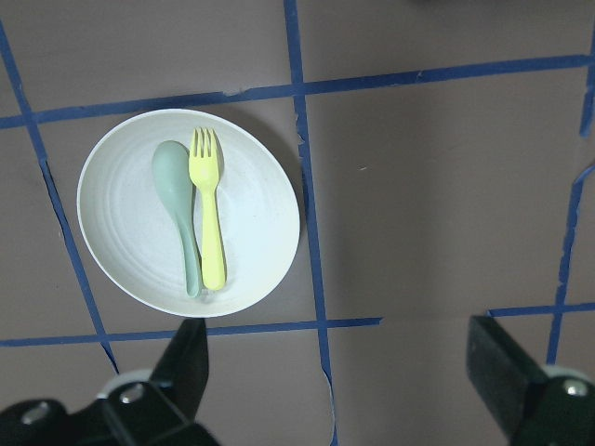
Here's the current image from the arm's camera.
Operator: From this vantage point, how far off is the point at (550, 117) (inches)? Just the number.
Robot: 14.4
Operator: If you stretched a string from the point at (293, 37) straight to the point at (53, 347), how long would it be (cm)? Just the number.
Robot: 41.6
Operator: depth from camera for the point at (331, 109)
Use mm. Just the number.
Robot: 370
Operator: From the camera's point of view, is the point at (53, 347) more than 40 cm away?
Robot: yes
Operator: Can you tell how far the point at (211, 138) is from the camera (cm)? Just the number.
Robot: 37.2
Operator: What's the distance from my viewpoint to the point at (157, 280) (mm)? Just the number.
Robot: 429
